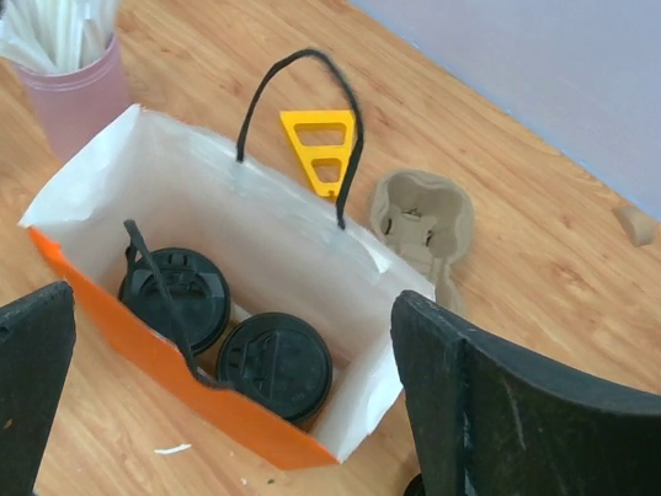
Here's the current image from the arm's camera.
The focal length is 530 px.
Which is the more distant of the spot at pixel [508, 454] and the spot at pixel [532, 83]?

the spot at pixel [532, 83]

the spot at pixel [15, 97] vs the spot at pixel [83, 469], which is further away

the spot at pixel [15, 97]

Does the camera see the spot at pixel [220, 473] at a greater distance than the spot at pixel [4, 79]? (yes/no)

no

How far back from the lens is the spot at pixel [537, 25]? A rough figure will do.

approximately 645 millimetres

